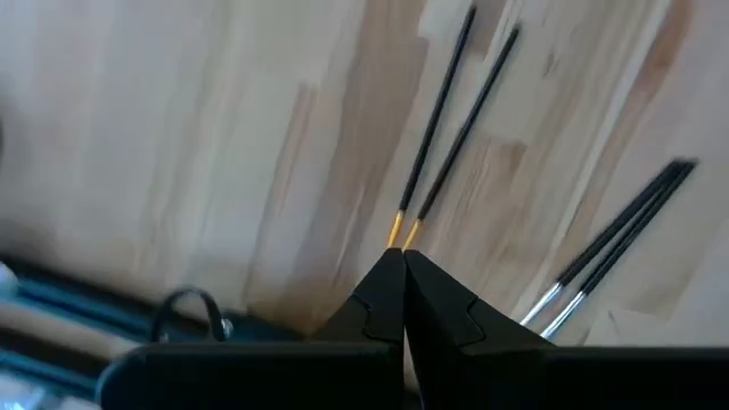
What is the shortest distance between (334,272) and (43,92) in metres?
0.216

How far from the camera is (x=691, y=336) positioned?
0.242m

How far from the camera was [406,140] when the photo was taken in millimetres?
228

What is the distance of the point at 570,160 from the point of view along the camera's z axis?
0.744 ft

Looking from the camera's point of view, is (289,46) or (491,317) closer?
(491,317)

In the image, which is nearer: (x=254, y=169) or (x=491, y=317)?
(x=491, y=317)

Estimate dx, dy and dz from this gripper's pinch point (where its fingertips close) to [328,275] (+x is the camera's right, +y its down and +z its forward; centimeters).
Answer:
(-3.5, 2.5, 13.4)

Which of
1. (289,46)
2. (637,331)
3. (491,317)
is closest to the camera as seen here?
(491,317)

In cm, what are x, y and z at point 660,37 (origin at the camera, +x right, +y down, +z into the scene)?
(17.2, -10.0, 21.4)

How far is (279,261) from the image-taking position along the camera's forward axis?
9.56 inches

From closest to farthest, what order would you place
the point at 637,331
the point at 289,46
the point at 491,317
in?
the point at 491,317, the point at 289,46, the point at 637,331

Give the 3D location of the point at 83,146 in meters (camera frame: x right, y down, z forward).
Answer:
(-0.182, -0.040, 0.234)

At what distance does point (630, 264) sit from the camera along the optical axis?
0.236 meters

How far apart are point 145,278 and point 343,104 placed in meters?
0.177

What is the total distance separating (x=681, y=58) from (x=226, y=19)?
0.271 m

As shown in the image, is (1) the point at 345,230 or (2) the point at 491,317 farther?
(1) the point at 345,230

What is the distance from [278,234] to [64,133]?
0.151 meters

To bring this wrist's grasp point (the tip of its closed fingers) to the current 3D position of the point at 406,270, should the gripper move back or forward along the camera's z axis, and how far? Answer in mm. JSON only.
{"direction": "back", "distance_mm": 20}

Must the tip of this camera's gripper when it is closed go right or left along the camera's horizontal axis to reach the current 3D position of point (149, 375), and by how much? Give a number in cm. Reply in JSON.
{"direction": "left", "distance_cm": 3.1}

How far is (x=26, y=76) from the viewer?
22.8 cm

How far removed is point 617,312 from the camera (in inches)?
9.50

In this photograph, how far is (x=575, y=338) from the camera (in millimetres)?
245

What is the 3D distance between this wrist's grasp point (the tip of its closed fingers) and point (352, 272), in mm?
136

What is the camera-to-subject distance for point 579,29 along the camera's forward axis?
0.703ft

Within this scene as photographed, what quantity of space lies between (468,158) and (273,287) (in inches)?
5.96

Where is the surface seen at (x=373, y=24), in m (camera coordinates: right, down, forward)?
(0.004, -0.109, 0.217)

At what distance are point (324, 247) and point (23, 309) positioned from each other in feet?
0.657
